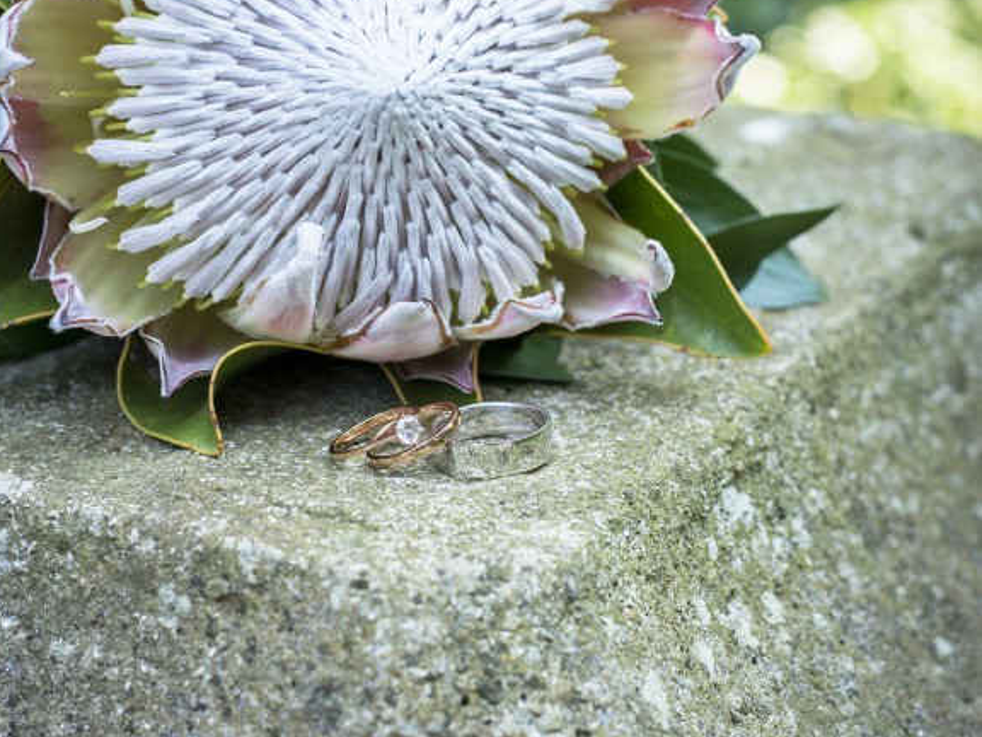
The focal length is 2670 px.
distance from the white spiky floral center near (362, 103) to the king protea flower near (357, 81) - 0.2 in
